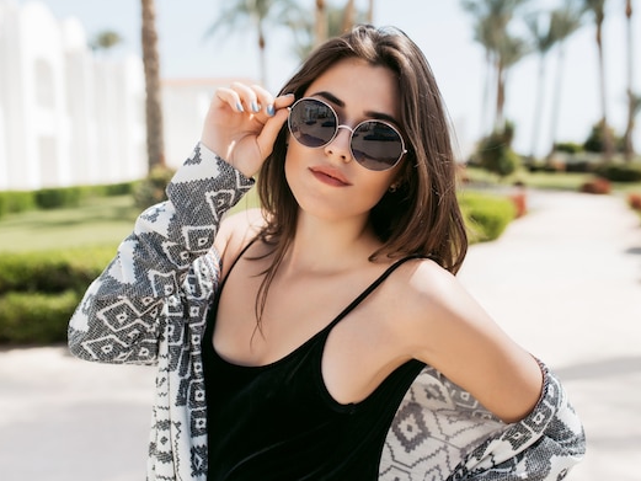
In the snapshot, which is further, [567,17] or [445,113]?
[567,17]

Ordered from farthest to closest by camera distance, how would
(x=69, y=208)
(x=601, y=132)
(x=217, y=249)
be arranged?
(x=601, y=132) → (x=69, y=208) → (x=217, y=249)

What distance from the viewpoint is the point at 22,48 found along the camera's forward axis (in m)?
22.5

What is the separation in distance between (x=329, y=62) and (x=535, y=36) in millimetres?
56073

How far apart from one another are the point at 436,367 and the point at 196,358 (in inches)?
21.2

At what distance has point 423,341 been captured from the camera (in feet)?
4.09

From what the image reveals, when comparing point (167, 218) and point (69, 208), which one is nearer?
point (167, 218)

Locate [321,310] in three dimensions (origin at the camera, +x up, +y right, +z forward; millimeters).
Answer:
(-147, 2, 1408)

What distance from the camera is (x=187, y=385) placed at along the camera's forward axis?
1466 mm

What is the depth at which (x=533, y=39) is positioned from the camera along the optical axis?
2087 inches

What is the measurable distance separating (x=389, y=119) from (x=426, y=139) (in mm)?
90

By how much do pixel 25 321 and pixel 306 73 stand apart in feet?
19.3

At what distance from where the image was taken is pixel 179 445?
1.44 meters

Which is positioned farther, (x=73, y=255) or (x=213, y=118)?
(x=73, y=255)

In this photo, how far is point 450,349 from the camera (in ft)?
4.05

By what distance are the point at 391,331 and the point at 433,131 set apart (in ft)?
1.49

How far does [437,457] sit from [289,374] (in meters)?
0.41

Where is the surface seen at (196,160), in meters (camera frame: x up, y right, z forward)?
(0.18, -0.28, 1.48)

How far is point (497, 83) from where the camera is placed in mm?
50087

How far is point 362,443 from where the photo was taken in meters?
1.40

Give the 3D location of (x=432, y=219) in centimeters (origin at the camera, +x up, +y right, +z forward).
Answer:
(5, 24, 146)

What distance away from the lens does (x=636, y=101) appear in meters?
51.9

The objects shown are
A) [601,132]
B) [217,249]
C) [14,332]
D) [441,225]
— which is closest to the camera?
[441,225]
